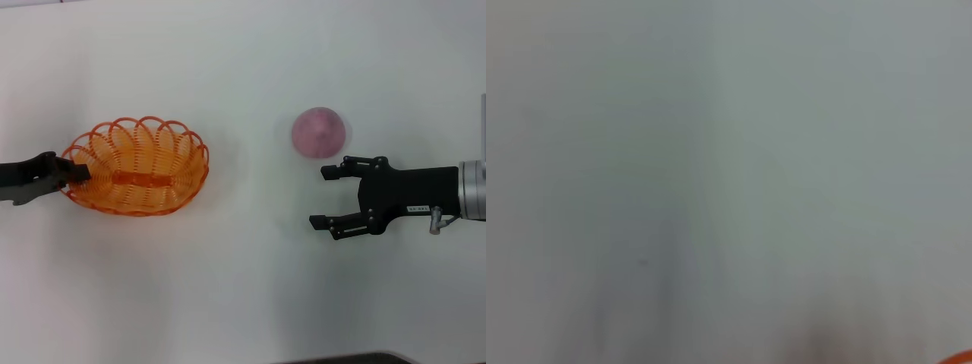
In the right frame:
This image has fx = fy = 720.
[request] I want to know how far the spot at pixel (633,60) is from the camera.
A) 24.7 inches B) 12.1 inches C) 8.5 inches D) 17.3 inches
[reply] C
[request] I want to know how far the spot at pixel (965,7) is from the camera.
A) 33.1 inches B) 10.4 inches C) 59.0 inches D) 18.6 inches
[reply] D
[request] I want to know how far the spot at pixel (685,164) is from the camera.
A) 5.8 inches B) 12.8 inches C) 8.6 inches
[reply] C
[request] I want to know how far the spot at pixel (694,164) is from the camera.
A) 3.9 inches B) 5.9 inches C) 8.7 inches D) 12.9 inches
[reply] C
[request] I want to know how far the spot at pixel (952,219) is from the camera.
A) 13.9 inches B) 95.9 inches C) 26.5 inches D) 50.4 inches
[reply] A
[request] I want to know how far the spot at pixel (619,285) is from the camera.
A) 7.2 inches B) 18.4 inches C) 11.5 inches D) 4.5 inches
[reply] A
